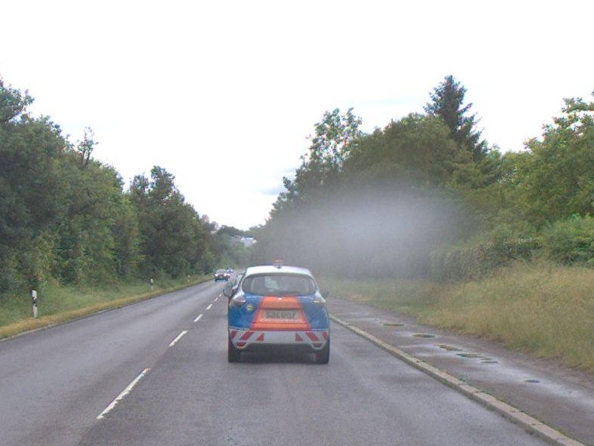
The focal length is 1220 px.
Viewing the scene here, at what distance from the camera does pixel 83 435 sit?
11.2 m

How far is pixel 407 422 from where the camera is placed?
12.5 m

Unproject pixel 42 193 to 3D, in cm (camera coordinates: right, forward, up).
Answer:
(-941, 4484, 102)

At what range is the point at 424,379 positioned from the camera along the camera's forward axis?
17.2 metres

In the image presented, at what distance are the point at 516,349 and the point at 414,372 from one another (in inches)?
134

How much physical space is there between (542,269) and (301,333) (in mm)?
21902

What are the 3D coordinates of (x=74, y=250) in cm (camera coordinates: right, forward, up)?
(-1200, 6526, -141)

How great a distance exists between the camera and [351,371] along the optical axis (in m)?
18.6

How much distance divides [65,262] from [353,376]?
1917 inches

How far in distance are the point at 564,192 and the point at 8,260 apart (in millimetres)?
24483

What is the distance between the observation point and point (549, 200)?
52931 millimetres

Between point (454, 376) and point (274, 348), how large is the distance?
326 centimetres

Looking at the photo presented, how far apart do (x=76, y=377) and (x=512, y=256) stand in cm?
3108

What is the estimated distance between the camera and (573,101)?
2104 inches

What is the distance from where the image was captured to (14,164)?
43.9m

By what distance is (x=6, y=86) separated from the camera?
148 feet

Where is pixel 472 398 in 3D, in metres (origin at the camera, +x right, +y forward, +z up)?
(2.15, 14.93, -2.04)

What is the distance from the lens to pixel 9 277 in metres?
47.9
